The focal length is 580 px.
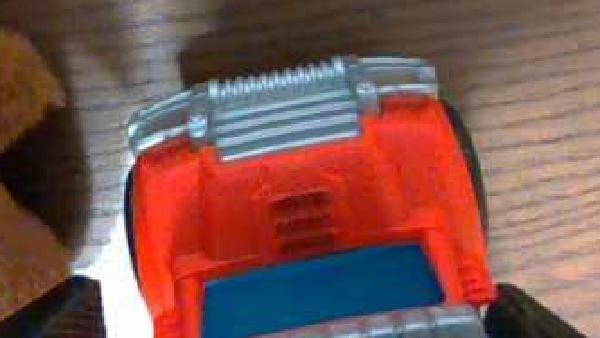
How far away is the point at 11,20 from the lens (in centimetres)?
11.2

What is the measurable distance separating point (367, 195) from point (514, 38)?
5.8cm

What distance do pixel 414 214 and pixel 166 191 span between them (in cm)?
3.8

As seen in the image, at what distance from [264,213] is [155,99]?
4.7 centimetres

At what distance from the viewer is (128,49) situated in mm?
116

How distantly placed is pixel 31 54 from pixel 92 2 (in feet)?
0.051

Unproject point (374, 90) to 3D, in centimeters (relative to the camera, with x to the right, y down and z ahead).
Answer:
(1.2, -1.3, 9.4)

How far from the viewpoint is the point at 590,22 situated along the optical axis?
12.1cm

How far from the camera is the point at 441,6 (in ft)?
0.384

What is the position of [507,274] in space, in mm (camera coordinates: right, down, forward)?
(50, 25, 145)

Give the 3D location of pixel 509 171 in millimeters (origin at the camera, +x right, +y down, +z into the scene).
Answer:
(48, 0, 134)

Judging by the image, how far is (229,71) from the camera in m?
0.119

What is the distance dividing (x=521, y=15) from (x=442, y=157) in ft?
0.152

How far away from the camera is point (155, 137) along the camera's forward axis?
0.315ft

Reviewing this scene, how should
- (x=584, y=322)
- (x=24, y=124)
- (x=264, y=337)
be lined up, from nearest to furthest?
(x=264, y=337) < (x=24, y=124) < (x=584, y=322)

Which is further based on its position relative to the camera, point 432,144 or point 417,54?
point 417,54

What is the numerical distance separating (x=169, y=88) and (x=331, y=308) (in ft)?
0.209

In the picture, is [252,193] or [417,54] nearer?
[252,193]

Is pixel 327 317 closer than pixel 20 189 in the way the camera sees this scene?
Yes

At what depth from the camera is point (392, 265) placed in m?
0.080

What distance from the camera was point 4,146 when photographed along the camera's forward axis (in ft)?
0.362

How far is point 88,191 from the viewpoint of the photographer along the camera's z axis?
0.420ft

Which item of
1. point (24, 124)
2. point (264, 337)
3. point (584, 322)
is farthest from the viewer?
point (584, 322)
